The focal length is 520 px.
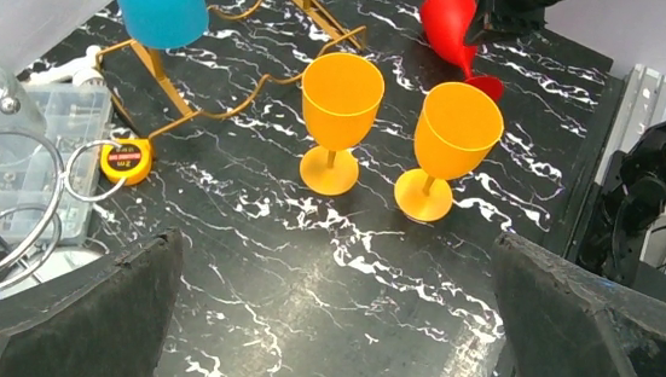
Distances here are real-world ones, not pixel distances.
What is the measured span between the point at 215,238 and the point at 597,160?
1.739 ft

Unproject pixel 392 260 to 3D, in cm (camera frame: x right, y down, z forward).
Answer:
(7.0, 8.4, 61.6)

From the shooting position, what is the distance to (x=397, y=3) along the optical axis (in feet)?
2.755

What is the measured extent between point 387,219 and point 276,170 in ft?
0.498

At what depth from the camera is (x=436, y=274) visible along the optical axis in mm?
613

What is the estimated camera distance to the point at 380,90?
52.9cm

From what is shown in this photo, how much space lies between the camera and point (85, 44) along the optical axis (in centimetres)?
73.2

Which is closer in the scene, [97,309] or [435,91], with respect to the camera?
[97,309]

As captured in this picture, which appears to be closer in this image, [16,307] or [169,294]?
[16,307]

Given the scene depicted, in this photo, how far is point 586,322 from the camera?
0.092m

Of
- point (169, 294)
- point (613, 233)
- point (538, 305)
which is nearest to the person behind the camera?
point (538, 305)

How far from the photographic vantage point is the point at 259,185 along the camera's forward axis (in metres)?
0.648

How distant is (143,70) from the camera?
28.28 inches

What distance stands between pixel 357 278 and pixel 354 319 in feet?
0.156

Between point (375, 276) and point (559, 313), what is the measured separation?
1.661 feet

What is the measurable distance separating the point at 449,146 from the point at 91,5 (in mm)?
574

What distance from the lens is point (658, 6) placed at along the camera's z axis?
73.3cm

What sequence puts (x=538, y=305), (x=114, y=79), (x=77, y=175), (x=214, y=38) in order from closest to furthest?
(x=538, y=305)
(x=77, y=175)
(x=114, y=79)
(x=214, y=38)

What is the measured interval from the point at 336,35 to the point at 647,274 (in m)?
0.505

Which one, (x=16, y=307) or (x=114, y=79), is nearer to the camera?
(x=16, y=307)

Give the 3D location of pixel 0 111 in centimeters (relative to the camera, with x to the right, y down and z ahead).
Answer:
(-23.7, -5.5, 37.2)

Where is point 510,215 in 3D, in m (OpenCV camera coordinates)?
(0.227, 0.035, 0.663)

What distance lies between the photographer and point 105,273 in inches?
4.22
